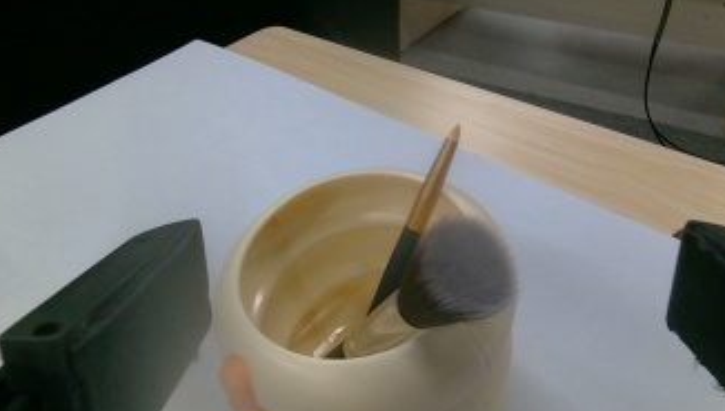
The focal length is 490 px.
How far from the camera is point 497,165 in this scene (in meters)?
0.324

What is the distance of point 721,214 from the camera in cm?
28.4

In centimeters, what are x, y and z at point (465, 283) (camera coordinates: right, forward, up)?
(2.4, 10.8, -1.8)

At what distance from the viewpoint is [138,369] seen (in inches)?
2.70

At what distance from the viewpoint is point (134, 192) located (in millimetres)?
372

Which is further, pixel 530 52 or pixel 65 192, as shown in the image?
pixel 530 52

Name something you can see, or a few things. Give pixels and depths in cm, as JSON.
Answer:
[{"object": "cup", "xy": [368, 396], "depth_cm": 12.9}, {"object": "tan handle", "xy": [430, 192], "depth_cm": 16.9}, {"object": "fluffy grey-tipped brush", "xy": [459, 265], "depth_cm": 11.0}]

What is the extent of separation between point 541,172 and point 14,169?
0.429m

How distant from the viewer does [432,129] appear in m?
0.397

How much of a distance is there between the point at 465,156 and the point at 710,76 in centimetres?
151.6

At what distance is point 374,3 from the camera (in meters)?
1.235

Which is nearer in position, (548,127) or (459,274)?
(459,274)

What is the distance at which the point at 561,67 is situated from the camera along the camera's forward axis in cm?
159.0

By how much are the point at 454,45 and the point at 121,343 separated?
75.87 inches

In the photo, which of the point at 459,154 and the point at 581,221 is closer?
the point at 581,221

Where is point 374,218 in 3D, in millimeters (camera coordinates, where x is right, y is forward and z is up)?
(5, 200, -6)

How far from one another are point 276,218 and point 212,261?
14.2 cm

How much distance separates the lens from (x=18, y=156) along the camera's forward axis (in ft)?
1.437
